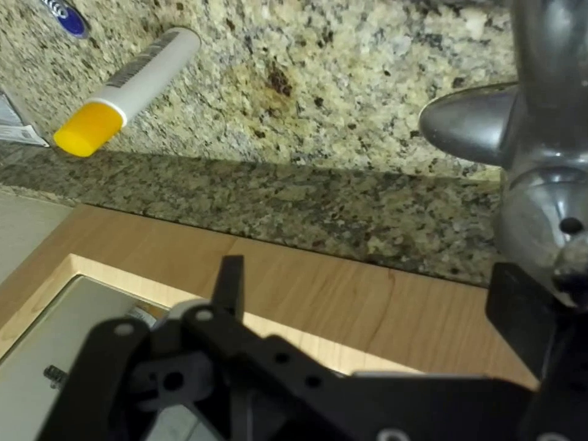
Input: Which sits in front relative to the camera, the spot at x=558, y=113 or the spot at x=514, y=241?
Output: the spot at x=558, y=113
Input: Which one's nearer, the spot at x=448, y=329 or the spot at x=104, y=395?
Output: the spot at x=104, y=395
Input: Is the spot at x=339, y=402 or is the spot at x=419, y=354 the farther one from the camera?
Output: the spot at x=419, y=354
Input: How distant is the spot at x=419, y=354 from the spot at x=514, y=241 in millimetres?
Output: 75 millimetres
Input: What is the distance between the spot at x=104, y=395 and the spot at x=339, y=402, measured point to point in millimetres?
Output: 45 millimetres
Input: Need depth of the spot at x=386, y=297 from the camera. (in millimetres)
Output: 251 millimetres
